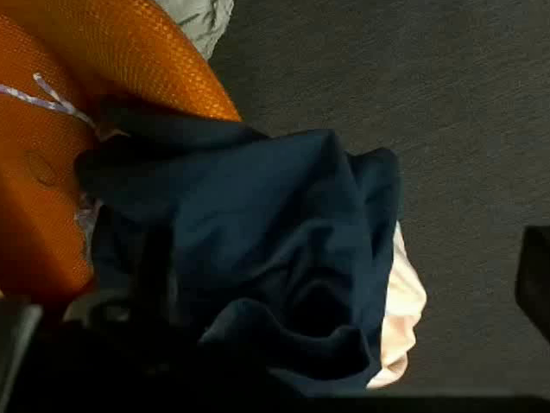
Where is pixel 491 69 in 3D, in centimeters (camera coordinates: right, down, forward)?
(41.3, -26.3, 123.0)

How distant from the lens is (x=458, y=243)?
1400 millimetres

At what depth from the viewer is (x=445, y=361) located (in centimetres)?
153.9

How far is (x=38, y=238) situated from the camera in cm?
65.8

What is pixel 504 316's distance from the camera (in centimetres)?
149.4

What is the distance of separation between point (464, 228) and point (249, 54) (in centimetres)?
59.7

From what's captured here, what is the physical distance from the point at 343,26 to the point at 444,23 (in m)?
0.188

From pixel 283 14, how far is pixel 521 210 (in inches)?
25.81

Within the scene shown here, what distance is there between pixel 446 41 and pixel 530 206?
0.411 m

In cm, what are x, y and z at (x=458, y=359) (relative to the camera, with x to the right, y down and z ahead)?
(43.2, 36.1, 153.9)

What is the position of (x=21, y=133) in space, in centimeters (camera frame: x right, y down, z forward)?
(-25.2, -7.3, 61.3)

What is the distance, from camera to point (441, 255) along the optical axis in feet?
4.630

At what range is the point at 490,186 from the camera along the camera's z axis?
1.343 meters

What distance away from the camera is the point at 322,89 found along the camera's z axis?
1225mm

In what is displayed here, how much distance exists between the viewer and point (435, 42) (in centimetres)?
120.1

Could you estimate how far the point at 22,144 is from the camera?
61.8 centimetres

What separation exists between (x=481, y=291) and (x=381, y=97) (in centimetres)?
52.4

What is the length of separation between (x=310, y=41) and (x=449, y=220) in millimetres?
494
